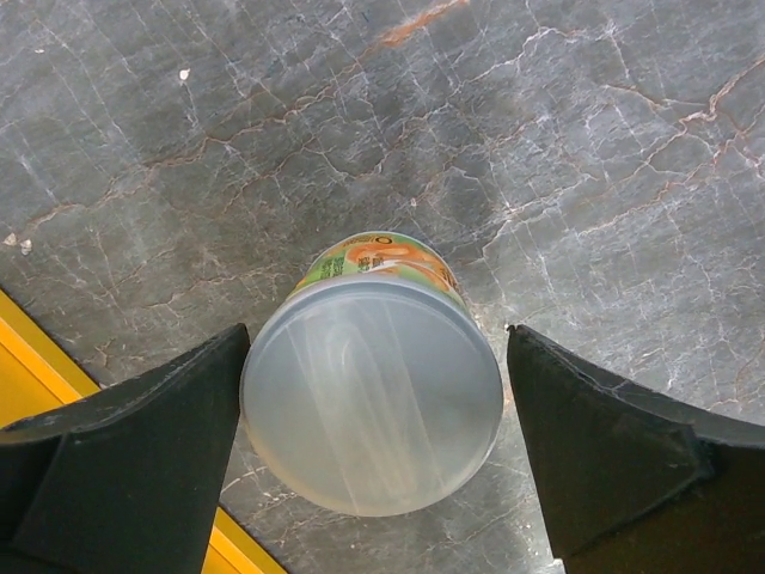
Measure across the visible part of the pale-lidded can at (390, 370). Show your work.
Actual size ≈ 7.3 cm
Opposite edges: (251, 441), (477, 326)
Size in pixels = sqrt((477 - 251)^2 + (441 - 326)^2) = 254 px
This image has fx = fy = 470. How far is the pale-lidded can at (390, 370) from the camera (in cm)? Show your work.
Depth = focal length * actual size / size in pixels = 470 * 7.3 / 254 = 13.5 cm
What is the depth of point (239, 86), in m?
0.189
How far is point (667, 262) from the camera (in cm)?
20.4
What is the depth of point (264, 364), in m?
0.127
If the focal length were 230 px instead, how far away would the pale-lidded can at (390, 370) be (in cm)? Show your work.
Depth = focal length * actual size / size in pixels = 230 * 7.3 / 254 = 6.6 cm
